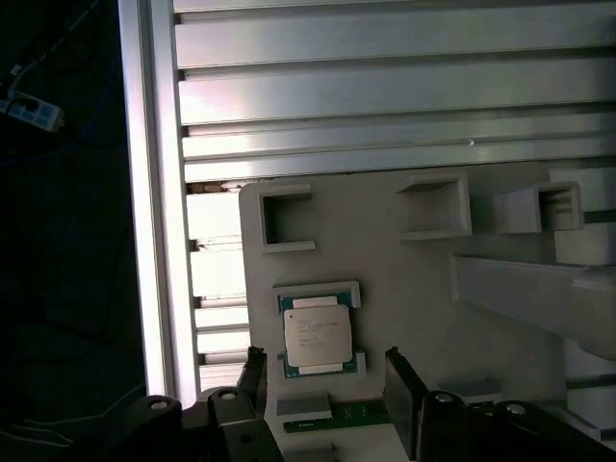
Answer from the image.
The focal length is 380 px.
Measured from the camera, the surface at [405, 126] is 27 centimetres away.
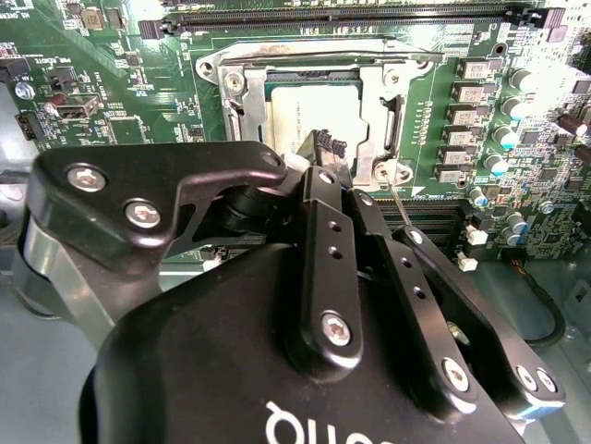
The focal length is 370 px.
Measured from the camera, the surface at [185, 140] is 19 centimetres away.
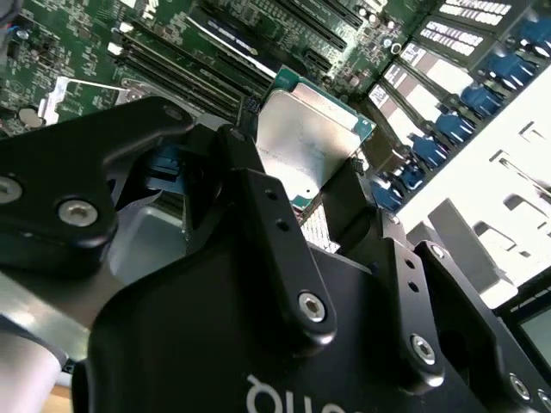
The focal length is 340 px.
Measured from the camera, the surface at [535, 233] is 43 centimetres away.
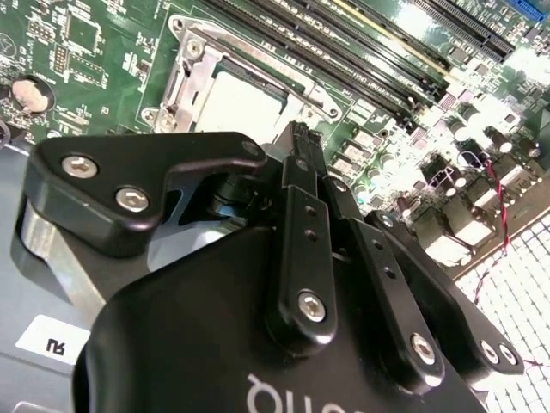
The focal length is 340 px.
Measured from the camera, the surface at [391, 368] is 7 centimetres away.
